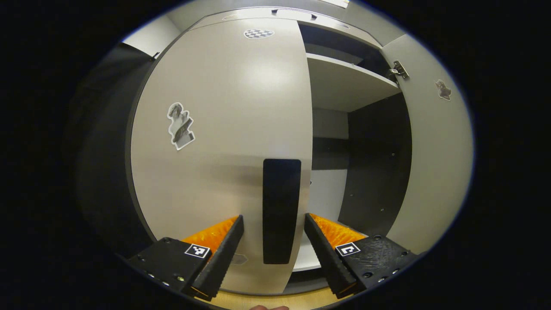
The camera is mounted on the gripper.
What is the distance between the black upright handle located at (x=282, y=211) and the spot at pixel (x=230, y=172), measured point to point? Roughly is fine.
0.07 m

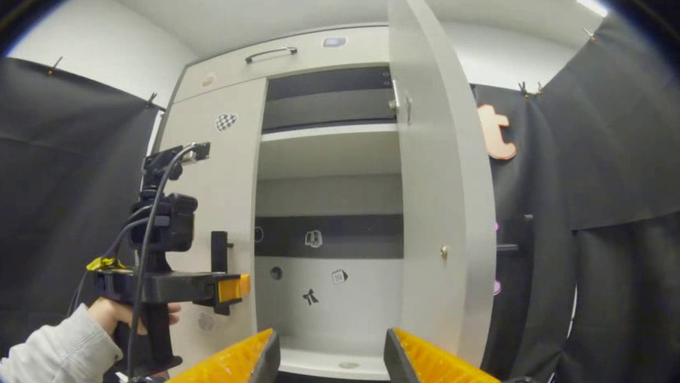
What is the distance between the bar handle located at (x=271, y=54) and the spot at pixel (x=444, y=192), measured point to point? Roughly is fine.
0.52 m

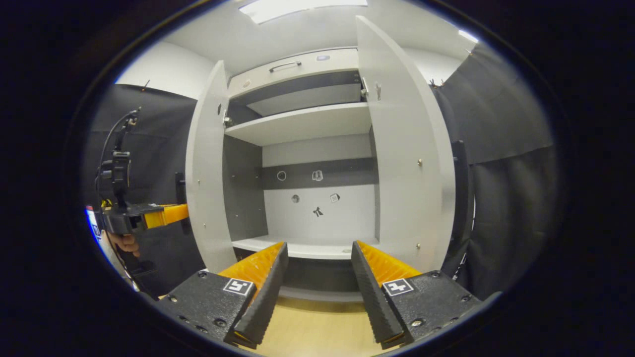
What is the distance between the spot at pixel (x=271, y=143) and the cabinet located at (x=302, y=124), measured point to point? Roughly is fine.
0.25 m

